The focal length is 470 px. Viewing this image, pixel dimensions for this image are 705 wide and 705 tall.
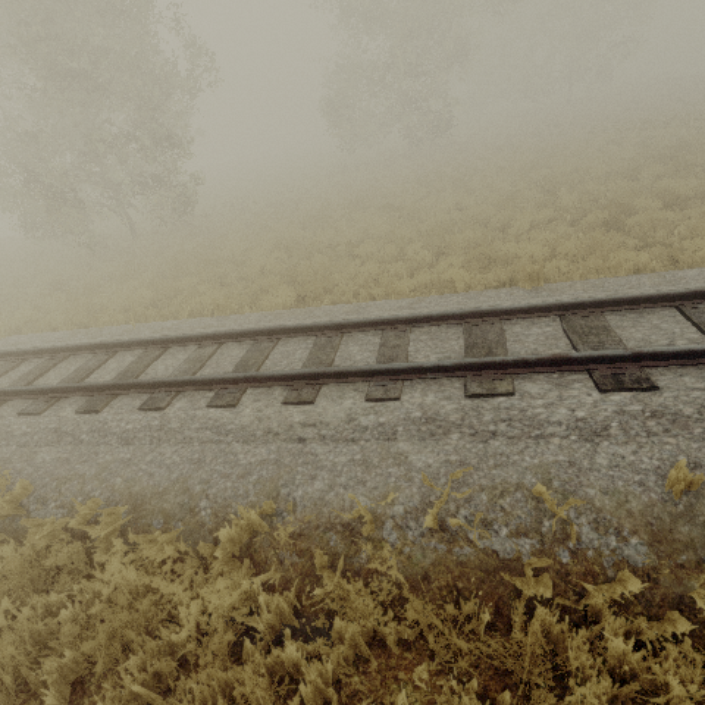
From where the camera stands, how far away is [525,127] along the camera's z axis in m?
33.6

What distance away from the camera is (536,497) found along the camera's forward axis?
4224 millimetres

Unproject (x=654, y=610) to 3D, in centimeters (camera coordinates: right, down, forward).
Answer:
(228, 196, 358)

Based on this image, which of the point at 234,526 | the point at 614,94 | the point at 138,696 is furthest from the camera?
the point at 614,94

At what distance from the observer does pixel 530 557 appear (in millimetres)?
3941

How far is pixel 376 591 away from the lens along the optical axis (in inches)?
151

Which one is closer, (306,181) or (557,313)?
(557,313)

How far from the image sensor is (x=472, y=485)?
4.43 metres

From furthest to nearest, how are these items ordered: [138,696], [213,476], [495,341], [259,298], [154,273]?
[154,273]
[259,298]
[495,341]
[213,476]
[138,696]

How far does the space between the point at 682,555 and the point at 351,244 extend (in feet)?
34.4

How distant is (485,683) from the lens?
11.1 ft

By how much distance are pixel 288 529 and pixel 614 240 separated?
9.06 m

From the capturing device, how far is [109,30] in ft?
55.8

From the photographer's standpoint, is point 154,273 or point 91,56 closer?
point 154,273

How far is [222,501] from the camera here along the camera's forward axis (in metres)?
4.84

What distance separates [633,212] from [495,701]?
1232 cm

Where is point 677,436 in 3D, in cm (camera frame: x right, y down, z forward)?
(308, 81, 459)

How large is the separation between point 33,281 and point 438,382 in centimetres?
1725

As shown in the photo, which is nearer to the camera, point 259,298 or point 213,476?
point 213,476

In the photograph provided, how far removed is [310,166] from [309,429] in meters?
34.4

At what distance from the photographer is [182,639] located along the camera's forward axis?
370cm

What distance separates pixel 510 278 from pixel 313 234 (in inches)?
342
